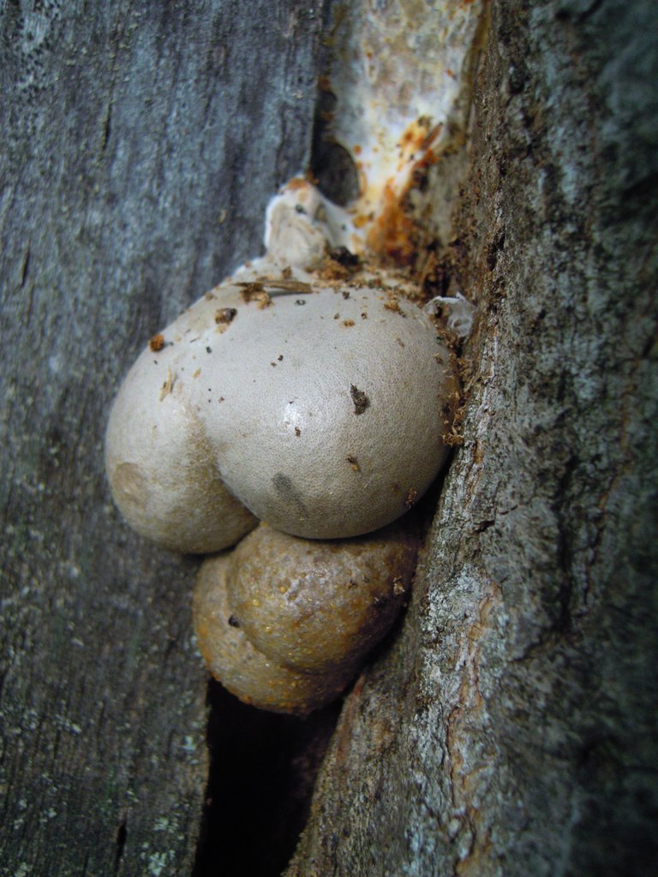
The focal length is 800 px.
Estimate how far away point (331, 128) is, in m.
0.156
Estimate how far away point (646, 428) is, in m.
0.090
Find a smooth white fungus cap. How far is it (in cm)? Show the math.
Pixel: (280, 416)
Edges: (109, 464), (451, 369)
Span in pixels = sqrt((451 - 109)^2 + (464 - 369)^2) = 355 px
Real span ≈ 5.2 cm
Depth = focal length * real span / span in pixels = 800 * 5.2 / 355 = 11.7 cm
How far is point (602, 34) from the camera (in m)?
0.088
